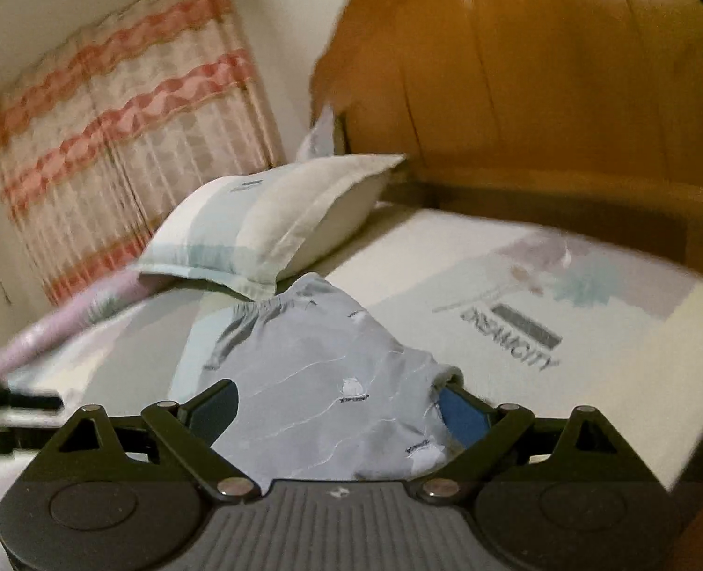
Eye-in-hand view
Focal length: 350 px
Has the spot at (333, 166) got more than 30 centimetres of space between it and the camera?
yep
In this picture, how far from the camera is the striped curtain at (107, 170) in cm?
about 204.8 centimetres
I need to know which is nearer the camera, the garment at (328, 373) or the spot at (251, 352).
the garment at (328, 373)
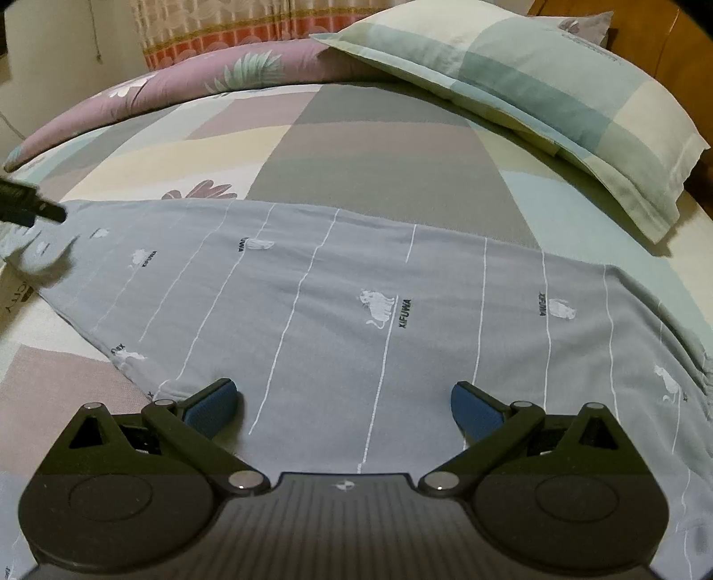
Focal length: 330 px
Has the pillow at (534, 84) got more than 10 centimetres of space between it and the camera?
yep
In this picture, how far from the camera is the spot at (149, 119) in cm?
about 56.3 centimetres
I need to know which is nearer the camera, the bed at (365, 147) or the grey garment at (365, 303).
the grey garment
